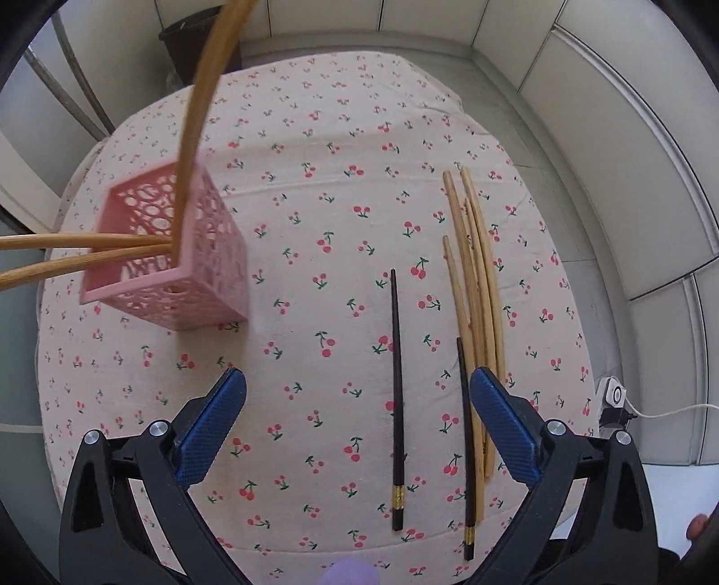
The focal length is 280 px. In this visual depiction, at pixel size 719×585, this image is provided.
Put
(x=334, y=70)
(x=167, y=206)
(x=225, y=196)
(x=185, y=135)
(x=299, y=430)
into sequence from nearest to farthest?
(x=185, y=135), (x=167, y=206), (x=299, y=430), (x=225, y=196), (x=334, y=70)

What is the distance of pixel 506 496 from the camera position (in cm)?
15.9

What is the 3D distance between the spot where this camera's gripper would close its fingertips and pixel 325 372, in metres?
0.061

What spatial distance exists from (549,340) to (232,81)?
0.485 metres

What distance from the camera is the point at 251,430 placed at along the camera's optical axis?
0.548ft

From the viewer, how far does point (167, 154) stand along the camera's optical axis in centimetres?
22.6

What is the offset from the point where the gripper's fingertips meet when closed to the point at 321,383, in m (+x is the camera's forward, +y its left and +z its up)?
(0.051, 0.026, -0.026)

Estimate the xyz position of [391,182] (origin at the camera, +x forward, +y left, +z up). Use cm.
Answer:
(23.4, -2.8, 9.9)

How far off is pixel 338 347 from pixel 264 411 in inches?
2.74

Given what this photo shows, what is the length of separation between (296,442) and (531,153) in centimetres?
91.5

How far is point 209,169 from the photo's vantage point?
0.735ft

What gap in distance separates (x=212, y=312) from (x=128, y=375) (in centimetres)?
11.8

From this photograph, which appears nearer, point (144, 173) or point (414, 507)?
point (144, 173)

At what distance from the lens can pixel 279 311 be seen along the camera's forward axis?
0.194 meters

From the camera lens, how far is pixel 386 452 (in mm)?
169

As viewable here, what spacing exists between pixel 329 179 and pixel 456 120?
0.604 feet

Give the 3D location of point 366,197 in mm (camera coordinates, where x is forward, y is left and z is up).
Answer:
(228, -6, 83)

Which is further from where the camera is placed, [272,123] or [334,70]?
[334,70]

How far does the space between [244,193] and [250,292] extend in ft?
0.309

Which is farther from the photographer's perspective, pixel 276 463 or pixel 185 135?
pixel 276 463

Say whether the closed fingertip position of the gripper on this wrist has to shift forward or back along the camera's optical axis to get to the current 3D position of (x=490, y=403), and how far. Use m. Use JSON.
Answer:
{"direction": "back", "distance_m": 0.043}

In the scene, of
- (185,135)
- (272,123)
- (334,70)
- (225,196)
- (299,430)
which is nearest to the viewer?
(185,135)

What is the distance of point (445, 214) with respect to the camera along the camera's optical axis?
22.9cm

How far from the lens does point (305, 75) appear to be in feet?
0.912

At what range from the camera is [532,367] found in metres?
0.194

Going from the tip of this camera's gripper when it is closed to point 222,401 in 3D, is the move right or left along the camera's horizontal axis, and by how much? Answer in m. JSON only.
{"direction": "left", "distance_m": 0.048}

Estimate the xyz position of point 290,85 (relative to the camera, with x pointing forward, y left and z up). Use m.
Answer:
(0.268, 0.088, 0.261)
